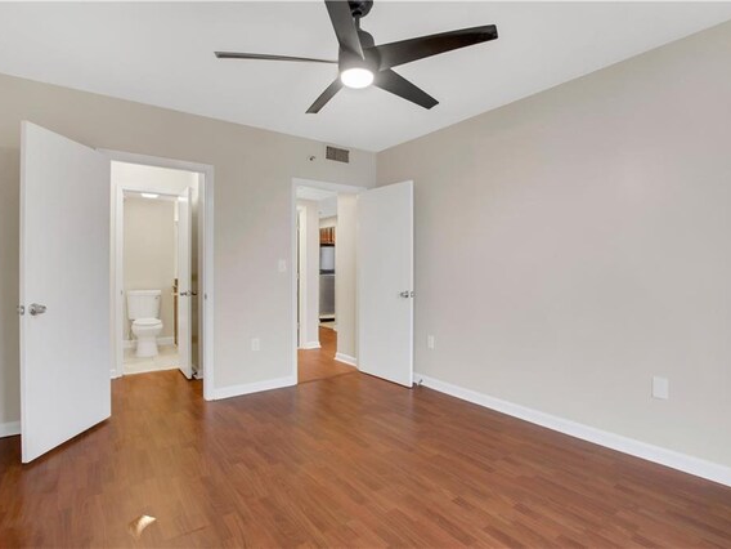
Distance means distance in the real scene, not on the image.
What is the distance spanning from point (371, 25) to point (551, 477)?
105 inches

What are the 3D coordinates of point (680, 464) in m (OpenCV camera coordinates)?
(1.82, 1.10, 2.30)

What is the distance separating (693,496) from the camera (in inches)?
80.3

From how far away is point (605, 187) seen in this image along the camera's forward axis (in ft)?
8.63

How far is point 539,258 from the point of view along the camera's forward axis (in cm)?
302

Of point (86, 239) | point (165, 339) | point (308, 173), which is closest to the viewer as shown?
point (86, 239)

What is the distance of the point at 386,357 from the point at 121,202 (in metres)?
3.32

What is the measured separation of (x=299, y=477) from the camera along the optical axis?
2271mm

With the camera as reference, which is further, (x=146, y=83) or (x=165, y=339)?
(x=165, y=339)

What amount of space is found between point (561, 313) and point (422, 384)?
1638 mm

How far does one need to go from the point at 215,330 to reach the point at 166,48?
86.1 inches

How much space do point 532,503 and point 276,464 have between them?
55.8 inches

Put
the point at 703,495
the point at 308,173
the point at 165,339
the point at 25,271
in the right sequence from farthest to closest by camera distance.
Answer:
the point at 165,339
the point at 308,173
the point at 25,271
the point at 703,495

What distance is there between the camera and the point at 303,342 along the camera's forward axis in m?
5.99

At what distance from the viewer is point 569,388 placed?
2.84 metres

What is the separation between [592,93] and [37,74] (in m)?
3.73

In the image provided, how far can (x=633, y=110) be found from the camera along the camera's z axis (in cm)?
248

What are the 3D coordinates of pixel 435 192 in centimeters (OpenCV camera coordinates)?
(68, -79, 393)

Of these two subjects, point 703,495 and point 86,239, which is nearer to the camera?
point 703,495

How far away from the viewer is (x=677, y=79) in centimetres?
231

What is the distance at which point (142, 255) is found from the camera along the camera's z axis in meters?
6.16

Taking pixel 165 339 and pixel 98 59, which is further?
pixel 165 339

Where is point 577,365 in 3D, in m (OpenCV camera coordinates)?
(1.47, 0.63, 2.79)
